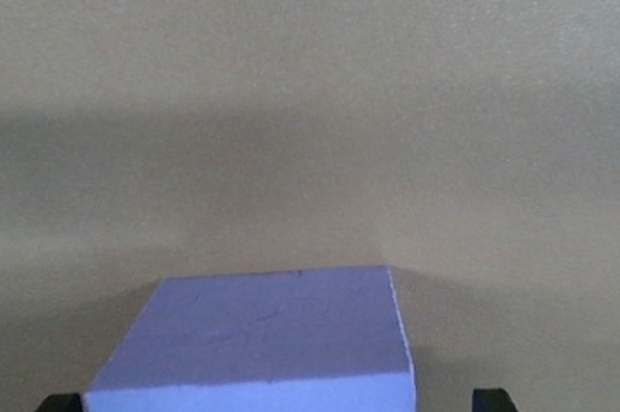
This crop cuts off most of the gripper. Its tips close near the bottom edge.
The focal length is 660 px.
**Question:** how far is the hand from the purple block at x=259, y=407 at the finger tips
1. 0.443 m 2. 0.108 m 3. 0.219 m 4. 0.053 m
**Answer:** 4

